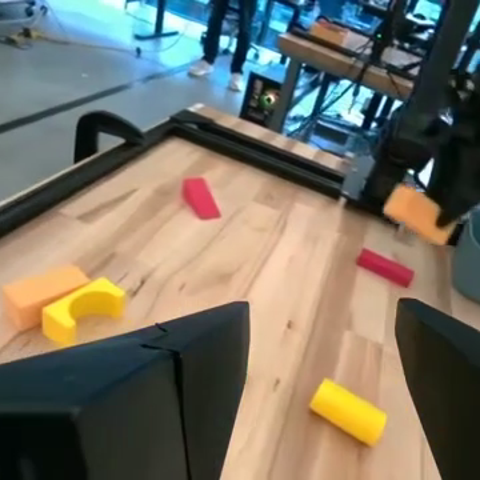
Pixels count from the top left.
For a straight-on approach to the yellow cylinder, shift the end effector 1.7 inches to the right and 7.8 inches down.
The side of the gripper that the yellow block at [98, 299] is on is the left.
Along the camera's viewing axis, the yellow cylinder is 14.1 inches out.
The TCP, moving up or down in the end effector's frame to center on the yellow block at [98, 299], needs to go 4.7 inches down.
